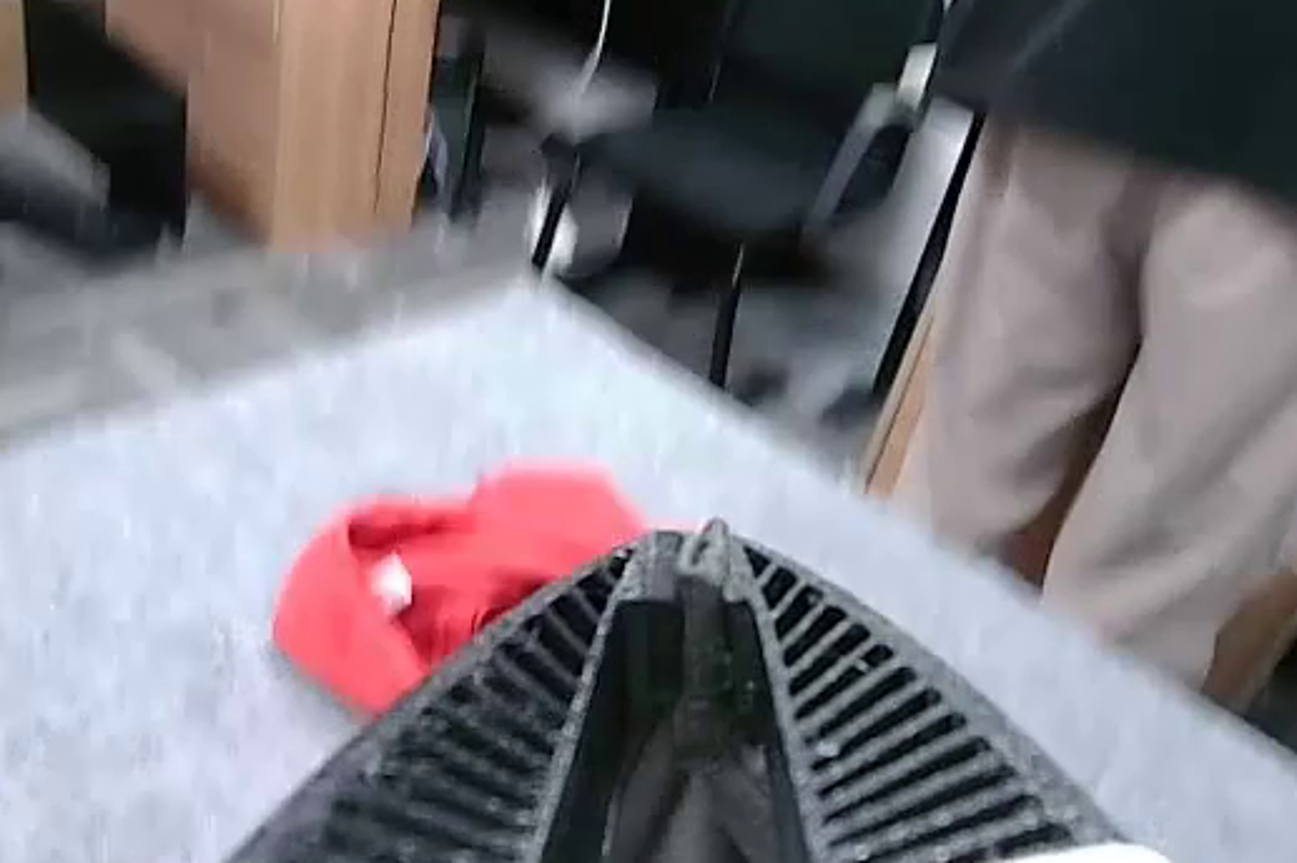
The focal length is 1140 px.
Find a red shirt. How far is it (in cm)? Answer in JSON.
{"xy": [450, 570], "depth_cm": 53.4}
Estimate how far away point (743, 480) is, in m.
0.664
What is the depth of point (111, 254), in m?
1.907
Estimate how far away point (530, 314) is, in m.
0.779
